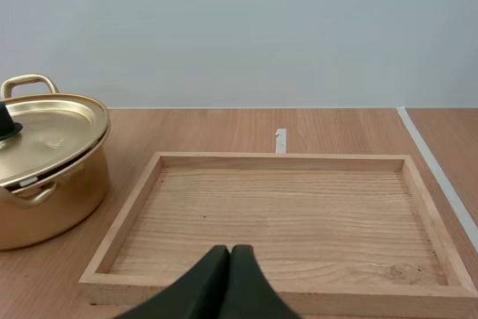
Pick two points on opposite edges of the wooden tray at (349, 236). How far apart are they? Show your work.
Actual span ~ 25.9 cm
Edge pixels: (111, 227), (449, 237)
Span in the image = sqrt((449 - 111)**2 + (237 - 227)**2) = 338 px
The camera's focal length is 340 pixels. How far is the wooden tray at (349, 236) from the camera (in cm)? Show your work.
Depth = focal length * actual span / span in the image = 340 * 25.9 / 338 = 26.1 cm
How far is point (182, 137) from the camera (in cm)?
42.5
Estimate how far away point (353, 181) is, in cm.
33.2
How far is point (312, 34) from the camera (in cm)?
42.2
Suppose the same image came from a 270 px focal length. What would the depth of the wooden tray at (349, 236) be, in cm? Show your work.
Depth = focal length * actual span / span in the image = 270 * 25.9 / 338 = 20.7 cm
